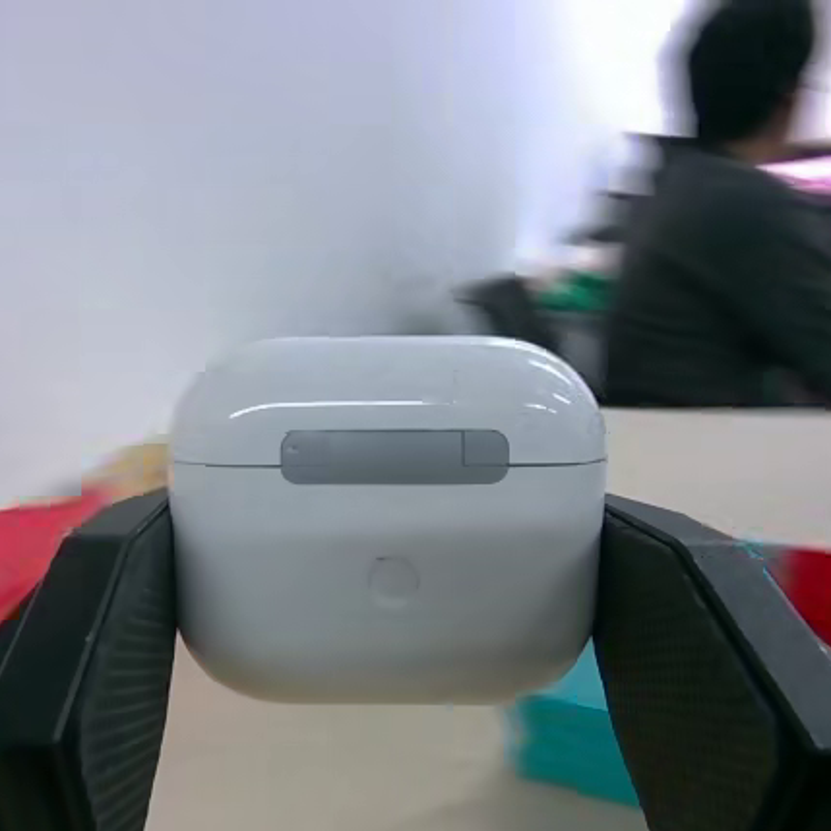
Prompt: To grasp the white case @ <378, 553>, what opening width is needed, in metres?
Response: Probably around 0.049 metres.

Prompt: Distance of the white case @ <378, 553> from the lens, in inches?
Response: Roughly 3.4 inches from the viewpoint.

